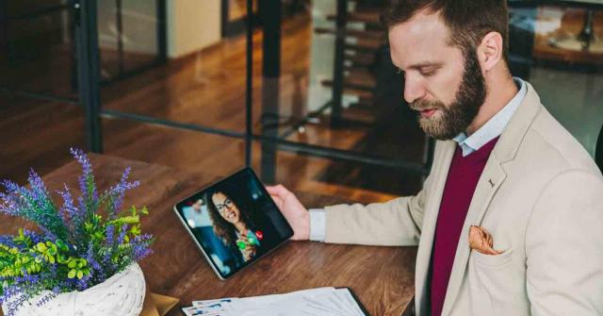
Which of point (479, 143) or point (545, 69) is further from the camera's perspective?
point (545, 69)

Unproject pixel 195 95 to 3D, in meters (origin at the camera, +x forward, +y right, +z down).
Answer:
(4.18, -0.54, -0.32)

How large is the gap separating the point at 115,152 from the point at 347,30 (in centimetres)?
146

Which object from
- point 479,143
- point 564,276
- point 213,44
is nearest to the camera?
point 564,276

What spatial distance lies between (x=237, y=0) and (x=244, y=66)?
1.02 ft

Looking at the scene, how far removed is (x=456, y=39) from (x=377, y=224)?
21.5 inches

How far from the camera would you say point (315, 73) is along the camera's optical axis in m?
3.90

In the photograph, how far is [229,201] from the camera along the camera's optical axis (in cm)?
203

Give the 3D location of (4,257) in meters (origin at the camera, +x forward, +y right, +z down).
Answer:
(1.45, -0.52, 0.18)

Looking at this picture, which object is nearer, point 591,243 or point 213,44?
point 591,243

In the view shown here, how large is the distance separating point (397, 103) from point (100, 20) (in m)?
1.56

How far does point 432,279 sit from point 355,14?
6.30 feet

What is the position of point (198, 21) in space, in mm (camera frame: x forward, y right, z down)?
(4070, -510, -675)

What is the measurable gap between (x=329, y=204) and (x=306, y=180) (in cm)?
188

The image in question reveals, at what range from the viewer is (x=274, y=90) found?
396cm

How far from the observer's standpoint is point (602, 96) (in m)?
3.35

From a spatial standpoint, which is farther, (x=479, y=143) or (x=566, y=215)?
(x=479, y=143)

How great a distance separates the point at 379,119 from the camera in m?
3.85

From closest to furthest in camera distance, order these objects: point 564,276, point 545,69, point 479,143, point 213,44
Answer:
point 564,276, point 479,143, point 545,69, point 213,44

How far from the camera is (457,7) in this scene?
5.84 feet

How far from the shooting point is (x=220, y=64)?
4078 millimetres

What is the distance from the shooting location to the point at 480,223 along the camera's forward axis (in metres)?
1.76

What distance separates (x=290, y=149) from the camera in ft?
13.4
